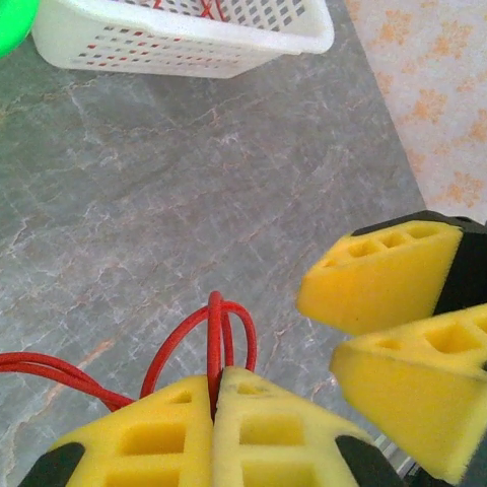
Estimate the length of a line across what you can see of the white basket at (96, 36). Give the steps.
Real span ≈ 23.9 cm
Opposite edges: (33, 39), (333, 39)
Span in the image = 333 - 33 = 300 px
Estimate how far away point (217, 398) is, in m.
0.08
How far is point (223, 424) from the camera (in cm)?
6.6
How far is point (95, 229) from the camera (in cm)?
28.5
